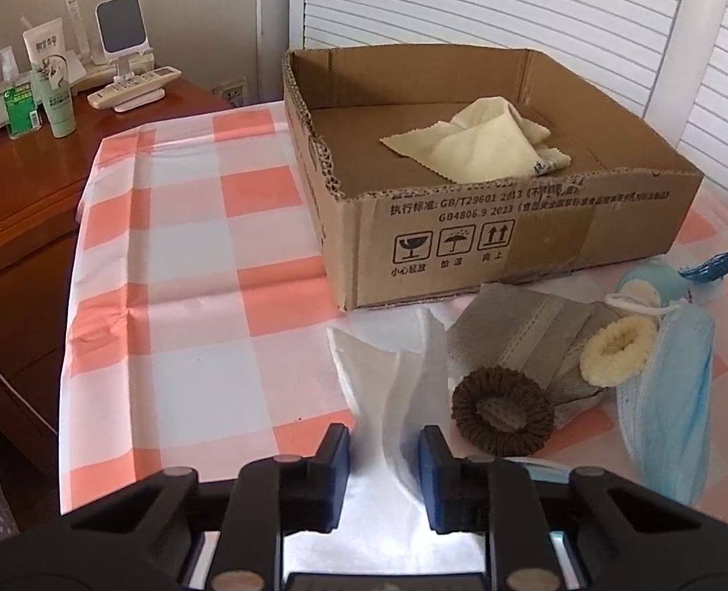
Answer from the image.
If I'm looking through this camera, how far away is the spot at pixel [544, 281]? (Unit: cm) 30.9cm.
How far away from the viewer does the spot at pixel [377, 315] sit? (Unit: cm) The depth is 28.4cm.
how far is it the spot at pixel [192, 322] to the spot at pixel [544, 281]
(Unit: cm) Roughly 21.7cm in a straight line.
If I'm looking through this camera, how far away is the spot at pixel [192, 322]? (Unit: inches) 10.7in, roughly.
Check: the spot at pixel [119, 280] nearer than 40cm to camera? yes
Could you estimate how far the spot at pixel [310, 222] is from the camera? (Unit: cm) About 34.3cm from the camera.
